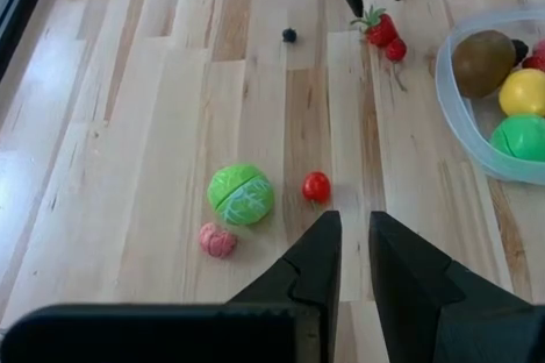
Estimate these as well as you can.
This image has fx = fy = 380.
Input: How far into the scene is the lemon at (529,87), counting from the camera? Reply in plain English.
Output: Maybe 30.9 centimeters.
Input: Before I do anything, I need to know how wide the kiwi is. Reply in plain English.
Output: That'd be about 5.2 centimeters.
Input: Between the kiwi and the strawberry at (379,31), which is nearer the lens? Reply in plain English.
Output: The kiwi is the nearer one.
